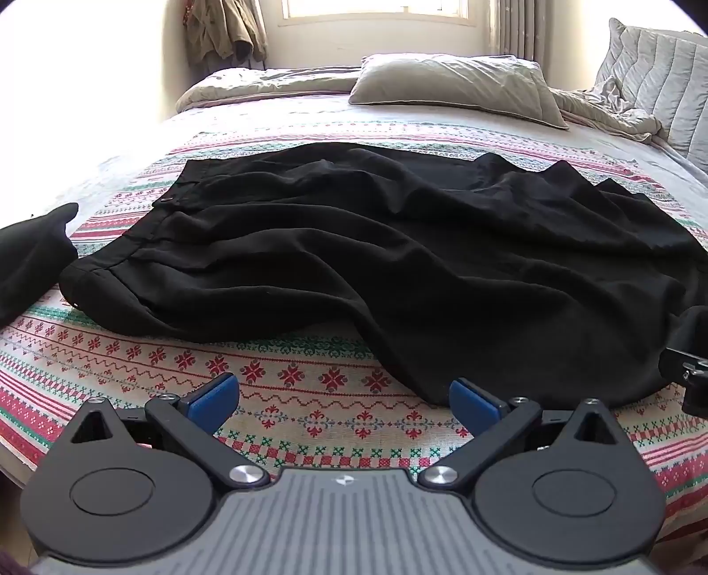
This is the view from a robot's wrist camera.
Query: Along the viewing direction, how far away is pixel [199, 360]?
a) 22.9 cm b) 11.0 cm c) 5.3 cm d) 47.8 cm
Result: a) 22.9 cm
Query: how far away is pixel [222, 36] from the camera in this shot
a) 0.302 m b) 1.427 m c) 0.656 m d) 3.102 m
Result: b) 1.427 m
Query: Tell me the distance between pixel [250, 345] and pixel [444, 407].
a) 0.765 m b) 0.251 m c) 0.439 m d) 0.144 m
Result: d) 0.144 m
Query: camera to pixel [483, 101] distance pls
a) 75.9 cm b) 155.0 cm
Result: a) 75.9 cm
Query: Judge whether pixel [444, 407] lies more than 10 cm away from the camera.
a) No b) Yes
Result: b) Yes
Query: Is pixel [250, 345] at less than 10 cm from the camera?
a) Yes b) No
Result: b) No
